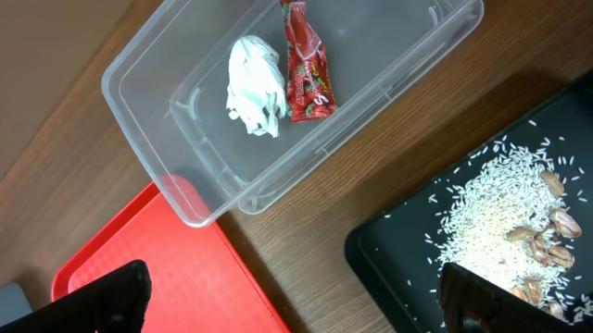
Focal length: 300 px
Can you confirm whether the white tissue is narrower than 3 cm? No.
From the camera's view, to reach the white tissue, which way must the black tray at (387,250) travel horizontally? Left.
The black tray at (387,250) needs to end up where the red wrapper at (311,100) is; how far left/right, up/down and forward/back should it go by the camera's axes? Left by 7.7 cm / up by 15.4 cm / forward by 0.6 cm.
